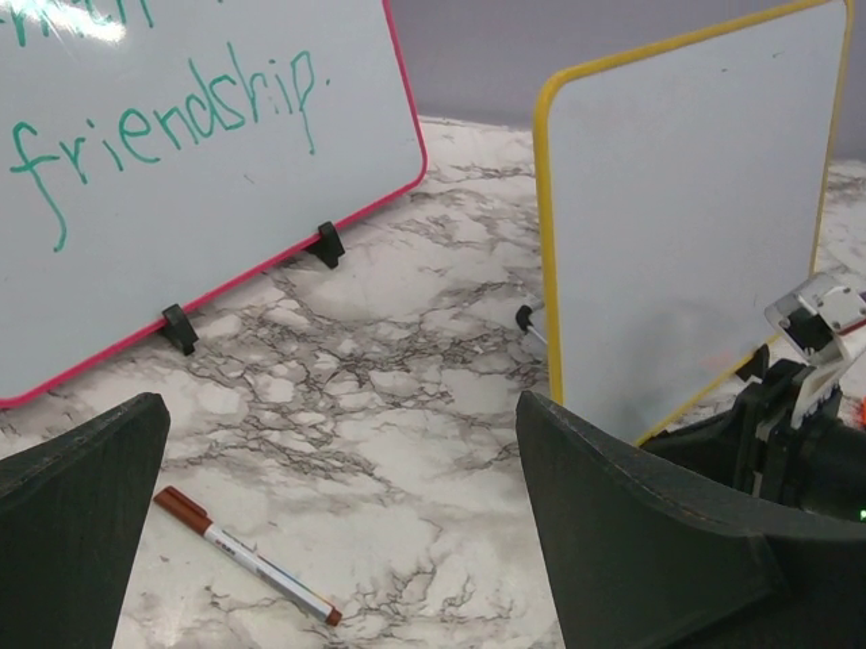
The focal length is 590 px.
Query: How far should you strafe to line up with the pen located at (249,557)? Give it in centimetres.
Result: 6.6 left
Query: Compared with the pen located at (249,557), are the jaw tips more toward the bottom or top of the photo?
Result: top
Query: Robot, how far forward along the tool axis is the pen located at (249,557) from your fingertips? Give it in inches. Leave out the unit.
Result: 1.8
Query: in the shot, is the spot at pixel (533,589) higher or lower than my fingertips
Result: lower
